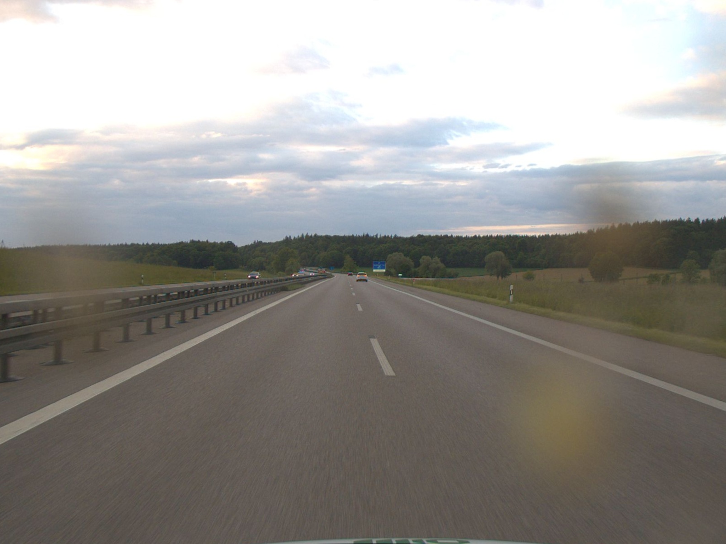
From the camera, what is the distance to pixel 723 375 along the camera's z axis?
37.5 feet

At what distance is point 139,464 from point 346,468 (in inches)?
63.2

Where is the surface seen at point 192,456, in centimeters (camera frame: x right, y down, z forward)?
(-138, 142, 596)

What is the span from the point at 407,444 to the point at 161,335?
12288mm

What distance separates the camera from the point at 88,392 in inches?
352

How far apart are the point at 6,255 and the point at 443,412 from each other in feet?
216

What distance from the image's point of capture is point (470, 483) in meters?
5.31

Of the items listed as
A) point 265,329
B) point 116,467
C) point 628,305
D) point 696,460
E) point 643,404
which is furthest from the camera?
point 628,305

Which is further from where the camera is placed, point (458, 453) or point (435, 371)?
point (435, 371)

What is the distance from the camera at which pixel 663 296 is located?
26945 millimetres

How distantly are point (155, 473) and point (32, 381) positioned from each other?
567 centimetres

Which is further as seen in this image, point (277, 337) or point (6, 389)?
point (277, 337)

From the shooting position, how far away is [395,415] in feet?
25.2

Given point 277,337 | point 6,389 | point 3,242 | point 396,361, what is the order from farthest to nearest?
point 3,242 → point 277,337 → point 396,361 → point 6,389

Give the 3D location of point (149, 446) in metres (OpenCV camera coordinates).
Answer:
(-1.81, 1.41, 6.24)

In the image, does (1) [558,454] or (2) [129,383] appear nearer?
(1) [558,454]

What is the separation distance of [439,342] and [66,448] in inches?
413

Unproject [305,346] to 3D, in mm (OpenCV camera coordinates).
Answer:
(-1153, 1413, 14643)

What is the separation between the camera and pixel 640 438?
6.82 meters

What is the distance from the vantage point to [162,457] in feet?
19.5

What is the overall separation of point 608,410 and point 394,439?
2.92 metres

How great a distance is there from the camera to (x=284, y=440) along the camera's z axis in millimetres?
6562

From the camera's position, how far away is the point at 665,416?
787 cm
